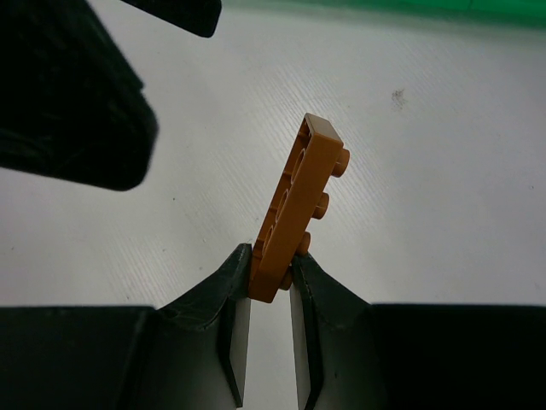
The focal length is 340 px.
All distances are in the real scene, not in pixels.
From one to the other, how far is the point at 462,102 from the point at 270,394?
0.314 m

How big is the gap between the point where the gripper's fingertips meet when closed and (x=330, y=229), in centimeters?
16.3

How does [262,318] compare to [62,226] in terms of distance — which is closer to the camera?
[262,318]

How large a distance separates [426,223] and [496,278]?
71mm

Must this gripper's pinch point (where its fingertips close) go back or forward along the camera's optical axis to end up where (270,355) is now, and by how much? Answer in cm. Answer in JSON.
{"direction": "forward", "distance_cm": 13.8}

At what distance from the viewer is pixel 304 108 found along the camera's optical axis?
32.8 centimetres

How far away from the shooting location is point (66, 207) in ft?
1.089

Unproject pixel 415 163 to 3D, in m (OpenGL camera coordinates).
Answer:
(0.134, 0.037, -0.306)

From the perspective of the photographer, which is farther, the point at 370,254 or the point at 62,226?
the point at 62,226

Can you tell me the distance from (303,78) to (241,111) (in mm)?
70

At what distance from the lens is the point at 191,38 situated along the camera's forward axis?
35.6cm

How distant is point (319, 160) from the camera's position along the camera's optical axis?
0.100 m

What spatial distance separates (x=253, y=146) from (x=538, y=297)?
10.91 inches

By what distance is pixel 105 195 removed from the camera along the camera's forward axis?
0.331m

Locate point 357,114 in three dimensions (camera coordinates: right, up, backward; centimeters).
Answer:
(8.4, 8.5, -32.1)

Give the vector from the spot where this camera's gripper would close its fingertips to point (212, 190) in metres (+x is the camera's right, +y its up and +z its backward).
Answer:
(-0.054, 0.033, -0.172)

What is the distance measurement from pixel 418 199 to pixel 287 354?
0.178 metres

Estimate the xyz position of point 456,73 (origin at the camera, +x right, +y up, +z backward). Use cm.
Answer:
(17.9, 12.4, -31.9)

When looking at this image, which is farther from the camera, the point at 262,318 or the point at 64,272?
the point at 64,272

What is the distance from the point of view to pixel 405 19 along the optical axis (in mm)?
335

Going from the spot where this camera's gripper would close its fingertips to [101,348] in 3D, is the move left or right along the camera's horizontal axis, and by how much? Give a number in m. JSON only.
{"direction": "left", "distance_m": 0.016}

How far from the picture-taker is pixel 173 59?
353 mm

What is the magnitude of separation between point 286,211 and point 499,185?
0.899 ft

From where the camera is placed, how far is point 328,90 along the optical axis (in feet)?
1.079

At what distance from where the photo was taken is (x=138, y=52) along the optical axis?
35.8 centimetres
